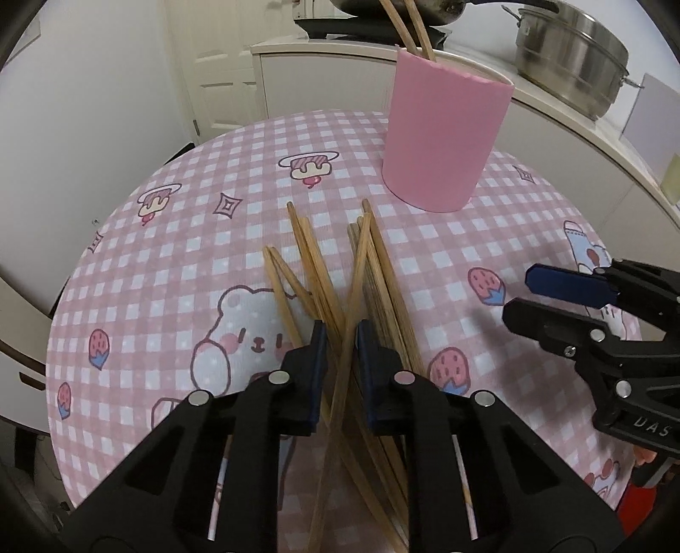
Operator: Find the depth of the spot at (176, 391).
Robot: 11.2 centimetres
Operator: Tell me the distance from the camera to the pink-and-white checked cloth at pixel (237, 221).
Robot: 18.1 centimetres
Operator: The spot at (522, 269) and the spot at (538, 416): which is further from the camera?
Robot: the spot at (522, 269)
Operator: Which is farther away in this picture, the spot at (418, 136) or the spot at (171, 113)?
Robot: the spot at (171, 113)
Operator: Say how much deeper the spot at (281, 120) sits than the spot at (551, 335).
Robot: 19.4 centimetres
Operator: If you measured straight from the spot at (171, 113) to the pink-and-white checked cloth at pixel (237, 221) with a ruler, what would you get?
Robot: 153.8 centimetres
